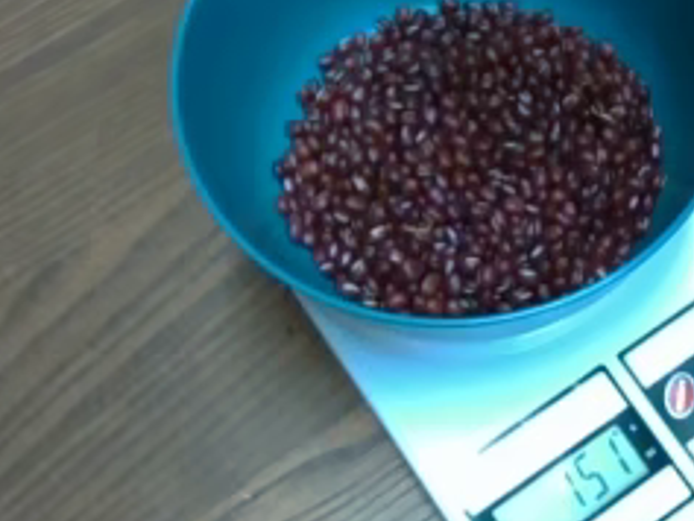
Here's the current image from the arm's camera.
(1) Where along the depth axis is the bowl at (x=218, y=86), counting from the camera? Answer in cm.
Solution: roughly 31.3 cm
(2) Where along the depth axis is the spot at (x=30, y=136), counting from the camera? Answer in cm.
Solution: roughly 42.5 cm
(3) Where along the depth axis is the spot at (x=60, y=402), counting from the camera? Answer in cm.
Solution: roughly 37.5 cm
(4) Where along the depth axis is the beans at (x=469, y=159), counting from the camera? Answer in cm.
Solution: roughly 32.3 cm
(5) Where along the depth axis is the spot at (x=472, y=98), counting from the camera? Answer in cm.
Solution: roughly 33.5 cm
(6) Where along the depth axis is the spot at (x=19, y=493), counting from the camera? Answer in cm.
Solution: roughly 36.4 cm
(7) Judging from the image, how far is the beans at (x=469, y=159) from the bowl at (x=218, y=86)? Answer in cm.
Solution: roughly 8.2 cm
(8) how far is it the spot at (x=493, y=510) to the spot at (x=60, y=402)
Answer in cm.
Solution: roughly 16.6 cm
